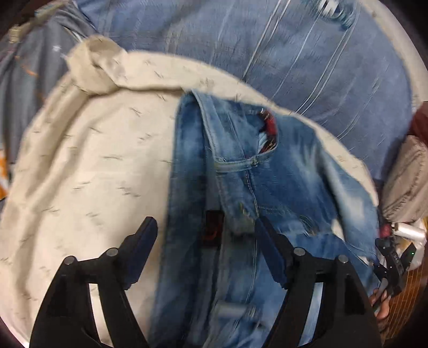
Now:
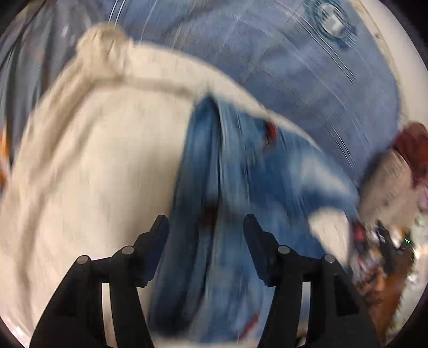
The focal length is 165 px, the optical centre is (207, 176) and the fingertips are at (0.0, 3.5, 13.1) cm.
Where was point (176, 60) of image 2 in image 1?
[171, 62]
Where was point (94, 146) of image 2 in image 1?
[88, 157]
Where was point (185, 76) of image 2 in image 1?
[181, 77]
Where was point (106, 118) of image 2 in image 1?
[100, 127]
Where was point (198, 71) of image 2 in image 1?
[195, 70]
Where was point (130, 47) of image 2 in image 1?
[120, 54]
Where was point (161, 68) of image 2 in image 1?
[155, 72]
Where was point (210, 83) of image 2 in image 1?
[209, 81]
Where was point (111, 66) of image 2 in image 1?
[103, 75]
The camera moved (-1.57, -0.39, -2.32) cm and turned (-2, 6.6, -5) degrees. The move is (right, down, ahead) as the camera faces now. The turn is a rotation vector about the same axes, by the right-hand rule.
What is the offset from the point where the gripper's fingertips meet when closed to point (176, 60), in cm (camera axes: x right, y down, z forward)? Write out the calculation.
Match in image 1: (171, 62)
Lens distortion: large, but it mostly cancels out here
With the camera's turn undone = (171, 62) rotated by (2, -6.6, 5) degrees = (160, 46)
Parallax in x = 160 - 176 = -16 px
Pixels from centre = 160 - 207 = -47 px
Depth = (focal length * move right - pixels from centre * move ahead) / parallax = (165 * (-1.57) - (-47) * (-2.32)) / (-16) = (-259.05 - 109.04) / (-16) = -368.09 / (-16) = 23.0 cm
Right of the camera ~ -5.2 cm
Down from the camera ~ -19.8 cm
From the fingertips = (right, down, depth) - fingertips = (-5.2, -19.8, 23.0) - (0.0, 3.5, 13.1) = (-5.2, -23.3, 9.9) cm
Between the fingers? no
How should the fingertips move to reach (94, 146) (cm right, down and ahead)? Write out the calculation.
Match in image 1: (88, 157)
Lens distortion: too large to triangulate
Depth by eye ~ 15.3 cm
Right of the camera ~ -12.8 cm
Down from the camera ~ -3.3 cm
From the fingertips = (right, down, depth) - fingertips = (-12.8, -3.3, 15.3) - (0.0, 3.5, 13.1) = (-12.8, -6.8, 2.2) cm
Between the fingers? no
